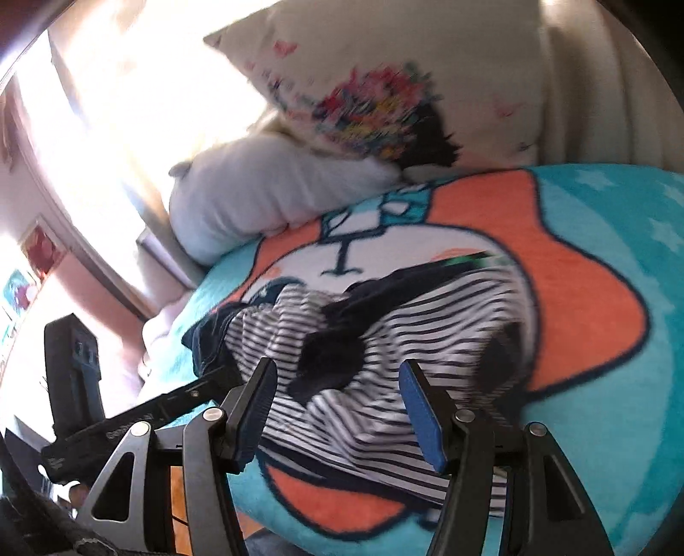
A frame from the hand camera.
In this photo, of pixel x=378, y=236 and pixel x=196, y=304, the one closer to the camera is pixel x=378, y=236.
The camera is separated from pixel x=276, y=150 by 0.318 meters.
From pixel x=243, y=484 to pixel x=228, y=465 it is 0.155 meters.
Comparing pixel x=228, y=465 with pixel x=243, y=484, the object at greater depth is pixel x=243, y=484.
